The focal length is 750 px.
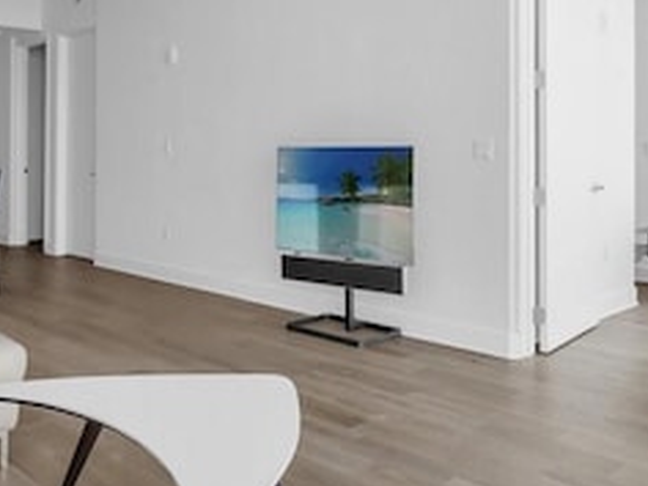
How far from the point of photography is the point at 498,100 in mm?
4041

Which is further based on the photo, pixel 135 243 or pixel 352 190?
pixel 135 243

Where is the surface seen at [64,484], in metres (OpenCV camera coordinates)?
(-0.80, 0.74, 2.53)

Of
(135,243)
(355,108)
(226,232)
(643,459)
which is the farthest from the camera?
(135,243)

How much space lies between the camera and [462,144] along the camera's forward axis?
4.25 metres

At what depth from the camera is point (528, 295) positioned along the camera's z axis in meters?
4.19

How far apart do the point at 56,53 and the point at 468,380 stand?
6195mm

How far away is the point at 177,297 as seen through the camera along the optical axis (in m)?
5.92

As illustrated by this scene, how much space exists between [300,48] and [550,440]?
10.4 feet

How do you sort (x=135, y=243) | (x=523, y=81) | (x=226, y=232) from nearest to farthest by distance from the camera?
1. (x=523, y=81)
2. (x=226, y=232)
3. (x=135, y=243)

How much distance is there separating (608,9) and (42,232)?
7088 mm

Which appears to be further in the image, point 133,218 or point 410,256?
point 133,218

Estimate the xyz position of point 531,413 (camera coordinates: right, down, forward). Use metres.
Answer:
(0.93, 0.74, 3.35)

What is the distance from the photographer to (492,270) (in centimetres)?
419

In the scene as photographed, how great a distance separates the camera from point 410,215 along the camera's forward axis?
4338mm

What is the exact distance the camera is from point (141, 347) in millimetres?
4531

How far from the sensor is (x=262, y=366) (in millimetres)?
4099

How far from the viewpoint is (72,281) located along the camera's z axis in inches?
265

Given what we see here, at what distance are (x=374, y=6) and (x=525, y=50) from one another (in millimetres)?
1079

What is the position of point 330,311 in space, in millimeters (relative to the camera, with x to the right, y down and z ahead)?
(69, 436, 5152)

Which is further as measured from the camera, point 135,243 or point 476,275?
point 135,243

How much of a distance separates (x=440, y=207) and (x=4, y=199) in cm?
669

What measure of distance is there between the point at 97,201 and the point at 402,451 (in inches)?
209
